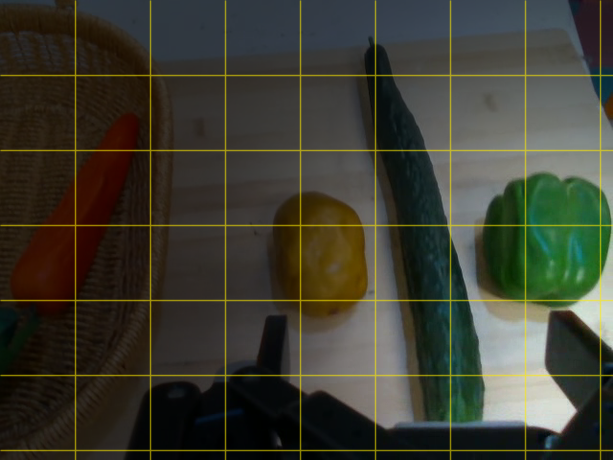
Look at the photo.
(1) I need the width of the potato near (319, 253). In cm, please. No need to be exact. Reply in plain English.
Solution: The width of the potato near (319, 253) is 6 cm.
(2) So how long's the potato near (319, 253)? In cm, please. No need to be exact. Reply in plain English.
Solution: In real life, the potato near (319, 253) is about 9 cm long.
